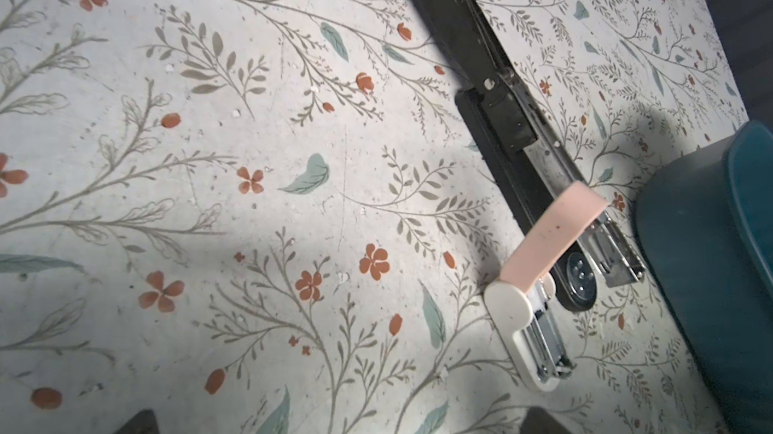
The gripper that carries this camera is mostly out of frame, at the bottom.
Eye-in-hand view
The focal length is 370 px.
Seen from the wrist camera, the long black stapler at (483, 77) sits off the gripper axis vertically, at 5.9 cm up.
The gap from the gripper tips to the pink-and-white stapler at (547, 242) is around 12.5 cm.
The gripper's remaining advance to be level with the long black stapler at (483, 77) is 17.2 cm.
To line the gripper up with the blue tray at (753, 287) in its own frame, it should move 27.2 cm to the right and 5.7 cm down.
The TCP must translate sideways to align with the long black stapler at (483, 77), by 9.0 cm to the right.
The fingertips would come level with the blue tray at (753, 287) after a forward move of 13.1 cm.
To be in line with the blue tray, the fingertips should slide 27.2 cm to the right.
